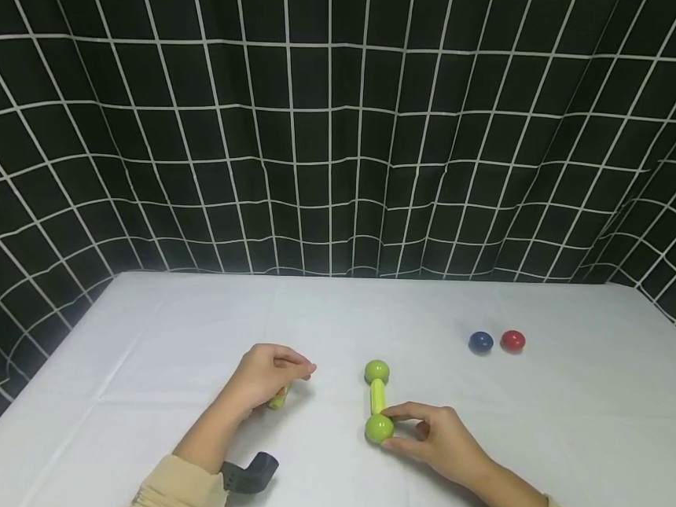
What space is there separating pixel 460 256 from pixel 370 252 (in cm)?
17.0

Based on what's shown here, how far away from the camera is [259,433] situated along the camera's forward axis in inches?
18.23

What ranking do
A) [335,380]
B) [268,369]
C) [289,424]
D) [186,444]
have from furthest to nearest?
1. [335,380]
2. [289,424]
3. [268,369]
4. [186,444]

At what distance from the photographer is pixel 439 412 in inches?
16.38

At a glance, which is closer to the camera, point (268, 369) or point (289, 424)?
point (268, 369)

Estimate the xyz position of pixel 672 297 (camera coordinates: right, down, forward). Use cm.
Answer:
(59.8, 8.6, 64.6)

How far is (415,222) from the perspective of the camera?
644 millimetres

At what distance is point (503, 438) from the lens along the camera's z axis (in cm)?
45.9

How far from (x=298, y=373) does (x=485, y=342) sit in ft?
0.95

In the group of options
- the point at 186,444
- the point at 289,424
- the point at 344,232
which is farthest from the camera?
the point at 344,232

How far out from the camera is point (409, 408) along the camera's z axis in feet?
1.43

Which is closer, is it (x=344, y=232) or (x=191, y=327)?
(x=191, y=327)

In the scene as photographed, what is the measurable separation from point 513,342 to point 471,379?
0.10m

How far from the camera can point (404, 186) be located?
585 millimetres

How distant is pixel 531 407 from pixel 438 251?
312 millimetres

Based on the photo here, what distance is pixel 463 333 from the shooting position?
0.61m

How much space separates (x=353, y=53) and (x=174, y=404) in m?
0.55

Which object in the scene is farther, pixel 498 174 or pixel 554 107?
pixel 498 174

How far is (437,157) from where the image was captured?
22.13 inches

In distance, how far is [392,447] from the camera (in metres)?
0.43

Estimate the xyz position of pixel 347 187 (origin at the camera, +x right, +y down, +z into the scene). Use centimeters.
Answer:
(1.6, -11.8, 60.2)

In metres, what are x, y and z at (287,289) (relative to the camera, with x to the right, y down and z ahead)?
(-0.091, 0.072, 0.687)

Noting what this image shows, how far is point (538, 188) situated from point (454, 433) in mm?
445
